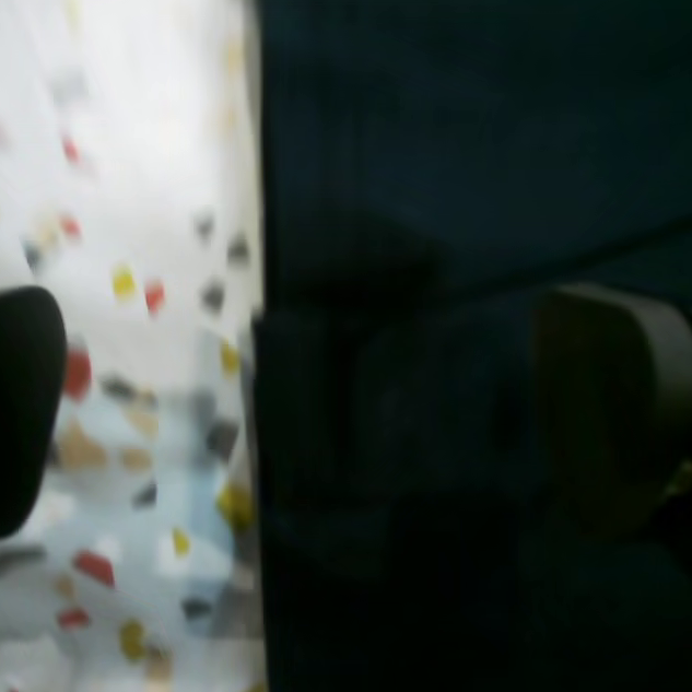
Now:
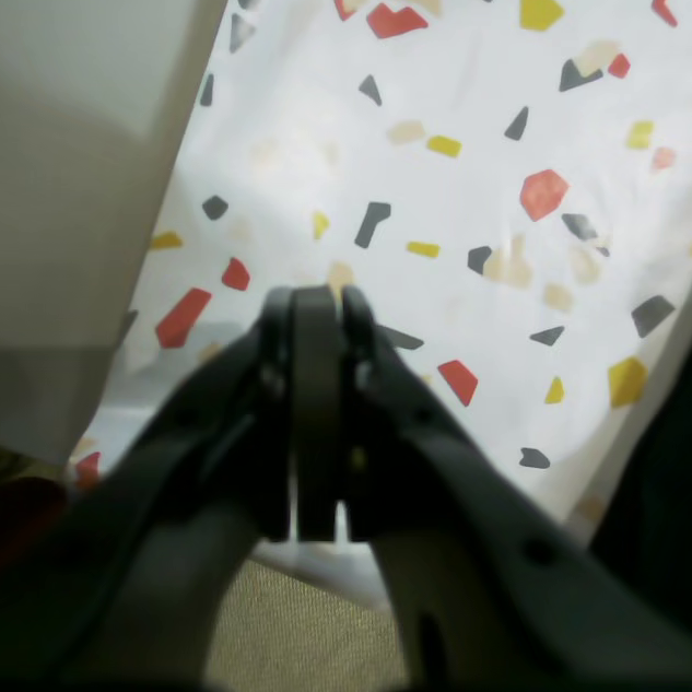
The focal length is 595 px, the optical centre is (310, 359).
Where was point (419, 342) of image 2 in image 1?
[42, 548]
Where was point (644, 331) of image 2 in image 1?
[226, 455]
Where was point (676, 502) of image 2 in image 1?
[332, 597]
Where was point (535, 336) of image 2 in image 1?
[136, 500]
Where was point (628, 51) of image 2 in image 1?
[72, 214]
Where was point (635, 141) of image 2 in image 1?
[123, 291]
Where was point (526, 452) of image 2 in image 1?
[186, 603]
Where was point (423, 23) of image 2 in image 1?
out of view
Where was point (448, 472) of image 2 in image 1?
on the gripper
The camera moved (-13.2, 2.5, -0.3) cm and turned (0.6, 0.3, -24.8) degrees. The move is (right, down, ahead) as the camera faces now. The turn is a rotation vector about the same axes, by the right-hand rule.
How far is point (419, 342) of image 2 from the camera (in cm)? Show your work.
In image 1: (42, 548)
Lens distortion: small
Without the rotation = (42, 548) rotated by (-0.6, -0.3, 24.8) degrees = (-19, 424)
Disparity in x = -19 - 419 = -438 px
Pixels from centre = -19 - 310 = -329 px
Depth = (focal length * move right - pixels from centre * move ahead) / disparity = (595 * (-13.2) - (-329) * (-0.3)) / (-438) = (-7854 - 98.7) / (-438) = -7952.7 / (-438) = 18.2 cm
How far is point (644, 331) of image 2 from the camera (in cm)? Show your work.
In image 1: (226, 455)
Lens distortion: small
Without the rotation = (226, 455) rotated by (-0.6, -0.3, 24.8) degrees = (189, 416)
Disparity in x = 189 - 644 = -455 px
Pixels from centre = 189 - 310 = -121 px
Depth = (focal length * move right - pixels from centre * move ahead) / disparity = (595 * (-13.2) - (-121) * (-0.3)) / (-455) = (-7854 - 36.3) / (-455) = -7890.3 / (-455) = 17.3 cm
